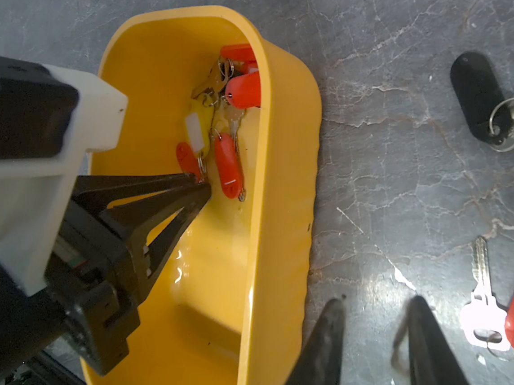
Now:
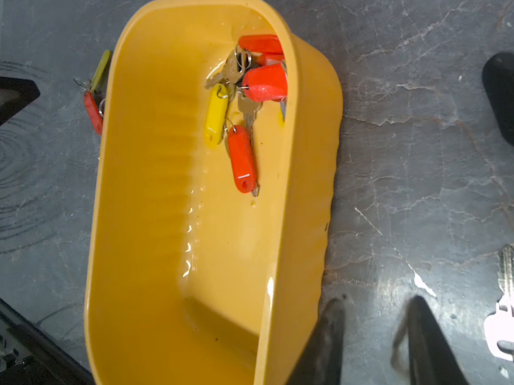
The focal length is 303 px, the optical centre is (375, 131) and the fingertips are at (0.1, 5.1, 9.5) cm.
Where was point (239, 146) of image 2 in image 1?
[225, 152]
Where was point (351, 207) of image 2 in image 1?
[333, 207]
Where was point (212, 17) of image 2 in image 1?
[192, 29]
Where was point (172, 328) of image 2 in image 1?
[164, 334]
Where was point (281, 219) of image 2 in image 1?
[259, 219]
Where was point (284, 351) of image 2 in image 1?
[268, 348]
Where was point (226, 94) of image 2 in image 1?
[211, 102]
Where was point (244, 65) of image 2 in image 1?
[227, 74]
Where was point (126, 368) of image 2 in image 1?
[118, 373]
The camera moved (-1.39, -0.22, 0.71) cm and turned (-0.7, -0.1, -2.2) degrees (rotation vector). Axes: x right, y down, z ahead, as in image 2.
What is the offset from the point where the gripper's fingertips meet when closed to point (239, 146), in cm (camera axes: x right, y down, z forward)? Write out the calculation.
Match in image 1: (225, 152)
Lens distortion: small
With the camera's turn undone = (225, 152) rotated by (0.7, 0.1, 2.2) degrees = (225, 143)
Shift in x = 225 - 239 = -14 px
Pixels from centre = 225 - 375 = -150 px
Depth = (focal length × move right - pixels from centre × move ahead) / shift = (303 × (-1.39) - (-150) × 0.71) / (-14) = (-421.17 - (-106.5)) / (-14) = -314.67 / (-14) = 22.5 cm
Right of the camera = (x - centre x) × depth / focal length = (239 - 375) × 22.5 / 303 = -10.1 cm
Down from the camera = (y - centre y) × depth / focal length = (146 - 131) × 22.5 / 303 = 1.1 cm
Offset = (right, down, depth) - fingertips = (-10.1, 1.1, 22.5) - (0.1, 5.1, 9.5) = (-10.2, -4.0, 13.0) cm
Would closing now pinch that exact spot? no
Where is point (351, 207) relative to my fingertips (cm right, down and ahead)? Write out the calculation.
Match in image 1: (333, 207)
Lens distortion: small
With the camera's turn undone = (333, 207) rotated by (0.7, 0.1, 2.2) degrees = (331, 201)
Shift in x = 331 - 351 = -20 px
Pixels from centre = 331 - 375 = -44 px
Depth = (focal length × move right - pixels from centre × move ahead) / shift = (303 × (-1.39) - (-44) × 0.71) / (-20) = (-421.17 - (-31.24)) / (-20) = -389.93 / (-20) = 19.5 cm
Right of the camera ≈ -1.6 cm
Down from the camera ≈ 4.5 cm
Offset = (right, down, depth) - fingertips = (-1.6, 4.5, 19.5) - (0.1, 5.1, 9.5) = (-1.7, -0.6, 10.0) cm
Would closing now pinch that exact spot? no
